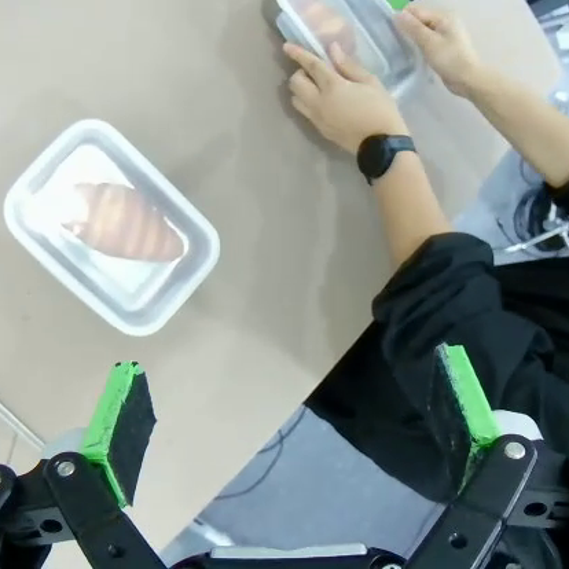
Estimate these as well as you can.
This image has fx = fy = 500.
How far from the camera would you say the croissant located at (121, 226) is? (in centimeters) 45.5 cm.
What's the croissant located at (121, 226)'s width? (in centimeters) 6.5 cm.
